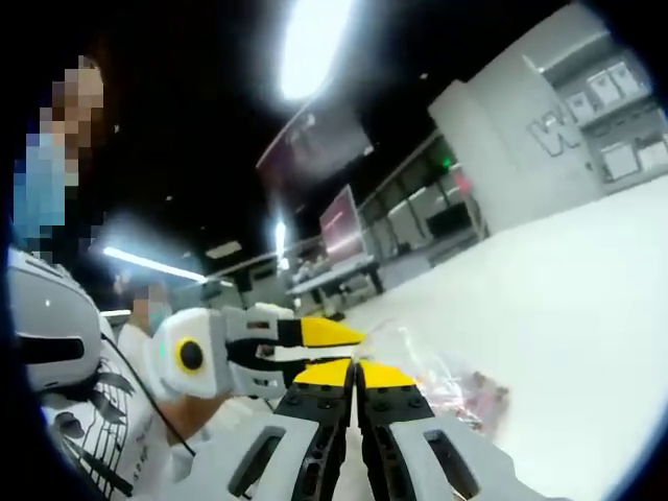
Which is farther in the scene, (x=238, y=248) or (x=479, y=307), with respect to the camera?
(x=238, y=248)

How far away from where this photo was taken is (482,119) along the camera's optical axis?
1.926m

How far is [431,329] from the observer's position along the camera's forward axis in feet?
0.989

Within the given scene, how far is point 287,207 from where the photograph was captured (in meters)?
0.905

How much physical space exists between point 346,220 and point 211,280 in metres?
4.532

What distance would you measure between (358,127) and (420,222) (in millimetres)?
3718

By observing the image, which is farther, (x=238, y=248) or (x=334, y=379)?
(x=238, y=248)

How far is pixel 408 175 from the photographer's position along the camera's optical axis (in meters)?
3.926

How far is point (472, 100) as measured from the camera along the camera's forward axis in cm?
190.9

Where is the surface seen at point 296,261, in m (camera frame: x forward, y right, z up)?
(4.711, -1.127, -0.028)

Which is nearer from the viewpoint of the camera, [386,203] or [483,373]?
[483,373]

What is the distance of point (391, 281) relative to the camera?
2843mm

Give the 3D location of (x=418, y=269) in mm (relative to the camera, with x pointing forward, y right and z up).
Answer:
(2359, 757, -106)

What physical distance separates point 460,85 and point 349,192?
279.1cm

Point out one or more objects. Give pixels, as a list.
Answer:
- white table [585, 313]
- white printed shirt [73, 438]
- bag [454, 384]

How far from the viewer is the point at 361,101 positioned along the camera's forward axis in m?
2.348

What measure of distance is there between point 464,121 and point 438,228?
1654mm

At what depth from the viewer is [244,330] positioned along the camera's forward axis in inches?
6.62
